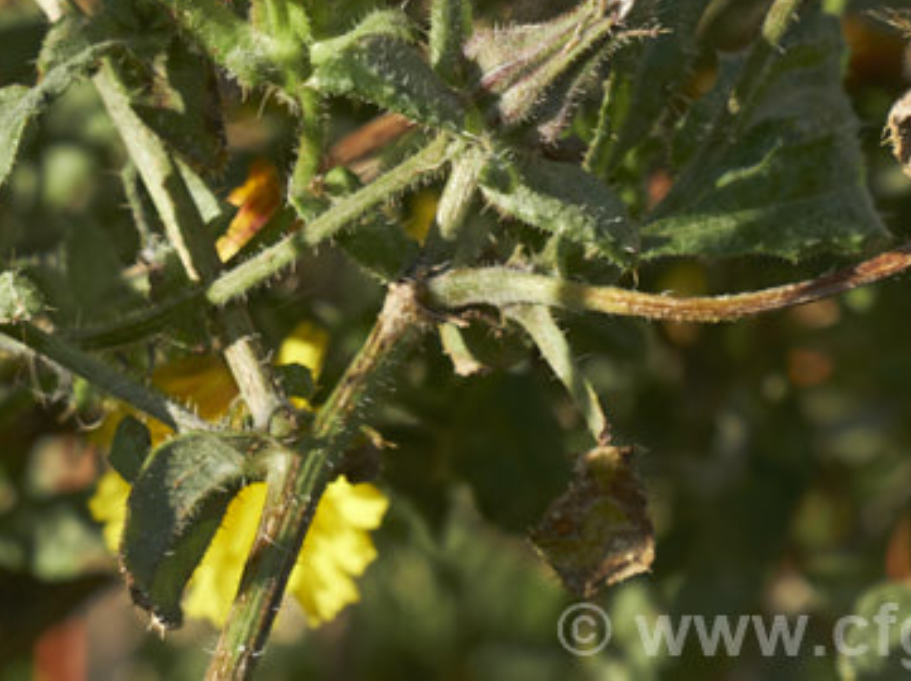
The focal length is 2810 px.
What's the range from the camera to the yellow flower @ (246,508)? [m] The camera is 0.267 m from the yellow flower @ (246,508).
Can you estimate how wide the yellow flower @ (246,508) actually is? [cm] Just about 2.8 cm.
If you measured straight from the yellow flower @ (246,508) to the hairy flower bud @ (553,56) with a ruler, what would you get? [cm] Roughly 6.5 cm in a straight line.
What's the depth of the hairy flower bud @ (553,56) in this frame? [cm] Approximately 22.7 cm.
